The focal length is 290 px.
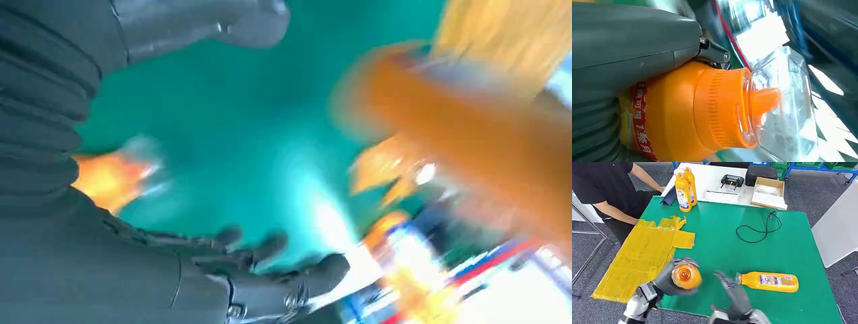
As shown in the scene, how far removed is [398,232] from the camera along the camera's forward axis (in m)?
0.764

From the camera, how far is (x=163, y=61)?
0.246 meters

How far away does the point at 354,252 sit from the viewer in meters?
0.907

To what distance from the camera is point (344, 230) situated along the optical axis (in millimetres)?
752

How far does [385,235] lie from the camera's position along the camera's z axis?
2.524ft

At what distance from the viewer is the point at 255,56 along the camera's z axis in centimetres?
27.8
